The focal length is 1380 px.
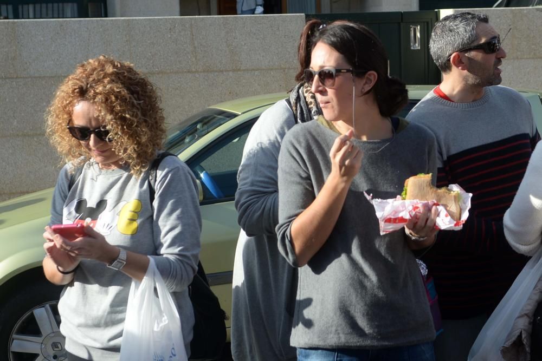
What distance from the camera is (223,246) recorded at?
27.1 feet

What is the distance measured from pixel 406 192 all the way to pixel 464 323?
1.56 meters

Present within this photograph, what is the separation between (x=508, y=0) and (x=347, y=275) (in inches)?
613

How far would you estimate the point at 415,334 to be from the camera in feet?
13.2

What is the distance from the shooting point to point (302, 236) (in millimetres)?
3930

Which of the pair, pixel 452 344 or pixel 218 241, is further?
pixel 218 241

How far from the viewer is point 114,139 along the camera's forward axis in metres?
4.62

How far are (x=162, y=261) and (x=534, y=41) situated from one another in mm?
13445

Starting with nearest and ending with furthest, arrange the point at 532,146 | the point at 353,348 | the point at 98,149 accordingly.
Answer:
the point at 353,348
the point at 98,149
the point at 532,146

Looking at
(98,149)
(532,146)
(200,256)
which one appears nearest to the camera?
(98,149)

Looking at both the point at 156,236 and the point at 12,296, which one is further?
the point at 12,296

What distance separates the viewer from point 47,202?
9.01m

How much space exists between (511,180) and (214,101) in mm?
11084

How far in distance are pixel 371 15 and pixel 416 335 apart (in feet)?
44.3

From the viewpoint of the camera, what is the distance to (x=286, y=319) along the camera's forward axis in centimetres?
474

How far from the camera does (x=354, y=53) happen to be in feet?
13.3

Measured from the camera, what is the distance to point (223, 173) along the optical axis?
28.6 ft

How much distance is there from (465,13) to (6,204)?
4.80 metres

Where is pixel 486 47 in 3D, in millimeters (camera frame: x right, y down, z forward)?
(845, -521, 5403)

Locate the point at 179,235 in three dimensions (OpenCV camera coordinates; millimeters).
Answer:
(-302, 183, 4556)

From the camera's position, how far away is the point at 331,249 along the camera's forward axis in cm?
403

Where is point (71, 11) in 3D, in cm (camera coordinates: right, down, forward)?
(-329, -279, 2272)
